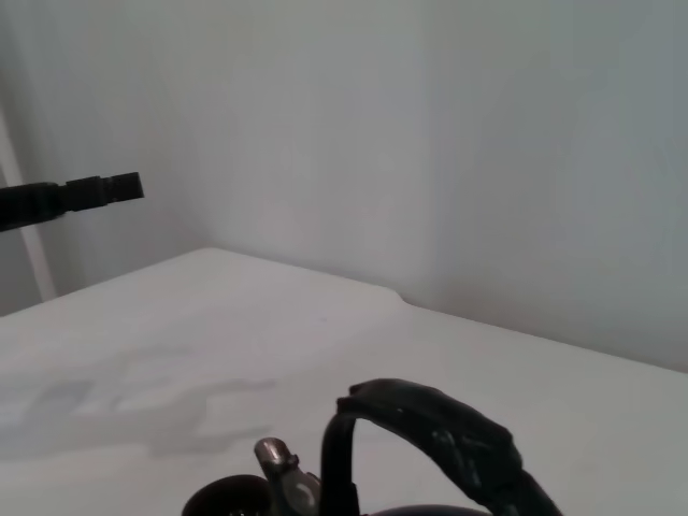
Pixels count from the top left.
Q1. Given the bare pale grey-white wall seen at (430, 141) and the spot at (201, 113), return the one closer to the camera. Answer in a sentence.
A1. The bare pale grey-white wall seen at (430, 141) is the nearer one.

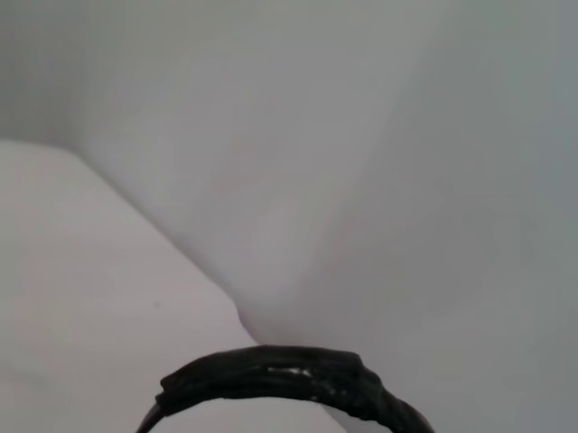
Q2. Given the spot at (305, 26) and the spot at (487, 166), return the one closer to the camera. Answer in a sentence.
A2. The spot at (487, 166) is the nearer one.

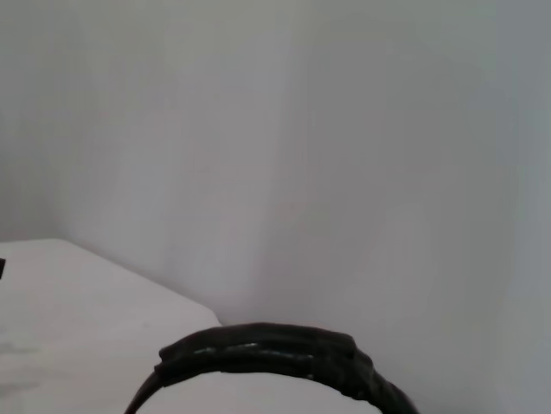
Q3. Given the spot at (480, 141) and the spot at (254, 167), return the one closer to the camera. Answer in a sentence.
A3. The spot at (480, 141) is the nearer one.

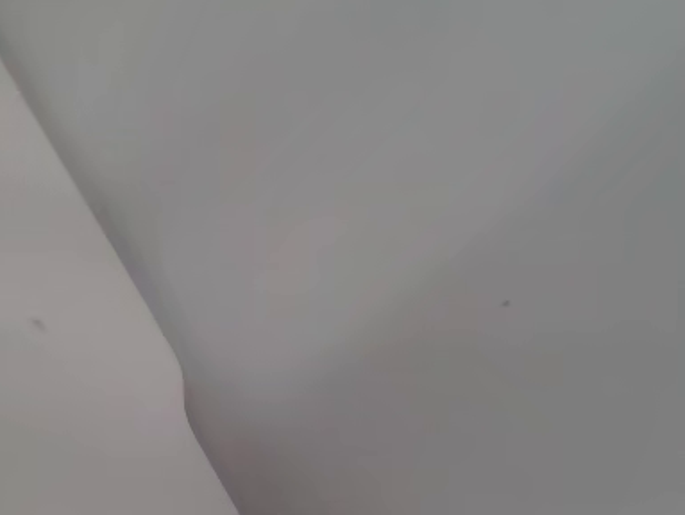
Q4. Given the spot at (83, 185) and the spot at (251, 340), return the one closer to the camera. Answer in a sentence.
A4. The spot at (251, 340) is the nearer one.

